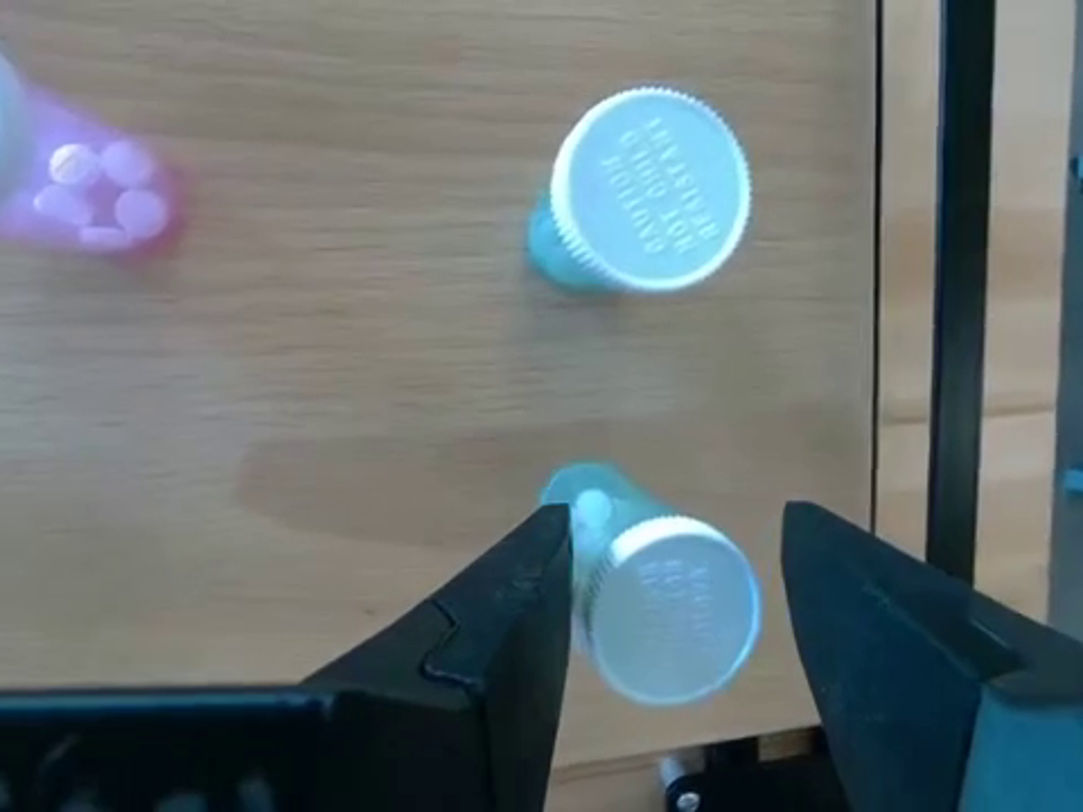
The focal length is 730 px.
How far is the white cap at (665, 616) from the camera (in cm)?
9.9
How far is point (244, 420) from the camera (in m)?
0.145
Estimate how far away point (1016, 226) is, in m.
0.347
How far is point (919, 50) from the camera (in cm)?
16.6
